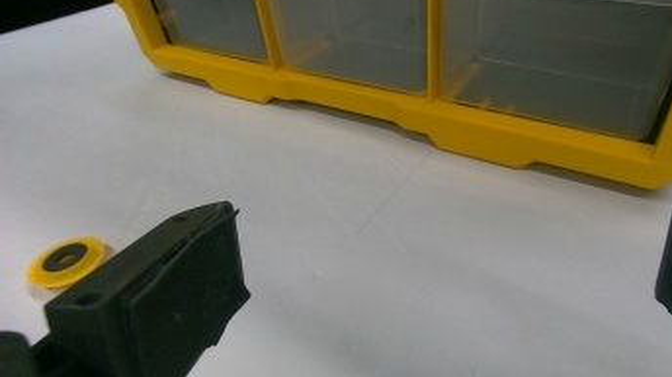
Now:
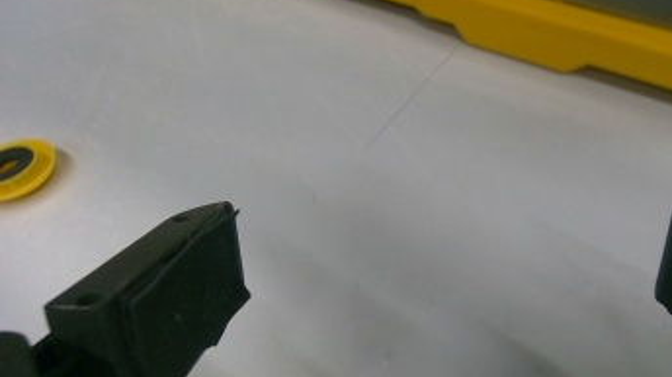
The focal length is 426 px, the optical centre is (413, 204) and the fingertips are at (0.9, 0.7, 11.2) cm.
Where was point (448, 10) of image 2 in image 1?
[422, 124]
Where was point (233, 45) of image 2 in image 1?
[249, 158]
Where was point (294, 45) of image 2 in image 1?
[298, 156]
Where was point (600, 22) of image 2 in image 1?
[540, 129]
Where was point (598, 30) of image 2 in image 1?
[539, 135]
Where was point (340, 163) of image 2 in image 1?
[335, 247]
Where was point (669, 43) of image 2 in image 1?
[594, 143]
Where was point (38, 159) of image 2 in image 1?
[90, 252]
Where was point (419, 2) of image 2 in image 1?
[399, 119]
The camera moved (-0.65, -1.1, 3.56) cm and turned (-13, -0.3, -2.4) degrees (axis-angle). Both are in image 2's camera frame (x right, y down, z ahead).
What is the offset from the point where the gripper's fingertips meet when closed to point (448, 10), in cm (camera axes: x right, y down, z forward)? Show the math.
Match in image 1: (422, 124)
Lens distortion: small
With the camera's turn undone = (422, 124) rotated by (13, 0.3, 2.4) degrees = (431, 18)
Disparity in x = 431 − 448 = -17 px
Pixels from centre = 431 − 413 = 18 px
Depth = (focal length × move right − pixels from centre × move ahead) ÷ disparity = (426 × (-0.65) − 18 × 3.56) ÷ (-17) = (-276.9 − 64.08) ÷ (-17) = -340.98 ÷ (-17) = 20.1 cm
Right of the camera = (x − centre x) × depth ÷ focal length = (448 − 413) × 20.1 ÷ 426 = 1.7 cm
Down from the camera = (y − centre y) × depth ÷ focal length = (10 − 204) × 20.1 ÷ 426 = -9.2 cm
From the fingertips = (right, down, depth) − fingertips = (1.7, -9.2, 20.1) − (0.9, 0.7, 11.2) = (0.8, -9.9, 8.9) cm
Would closing now pinch that exact spot? no
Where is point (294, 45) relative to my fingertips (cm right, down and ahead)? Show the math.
Match in image 1: (298, 156)
Lens distortion: small
With the camera's turn undone = (298, 156) rotated by (13, 0.3, 2.4) degrees = (298, 49)
Disparity in x = 298 − 294 = 4 px, too small to triangulate
Depth ≈ 21.0 cm
Right of the camera = (x − centre x) × depth ÷ focal length = (294 − 413) × 21.0 ÷ 426 = -5.9 cm
Down from the camera = (y − centre y) × depth ÷ focal length = (45 − 204) × 21.0 ÷ 426 = -7.8 cm
From the fingertips = (right, down, depth) − fingertips = (-5.9, -7.8, 21.0) − (0.9, 0.7, 11.2) = (-6.8, -8.5, 9.8) cm
Would closing now pinch that exact spot? no
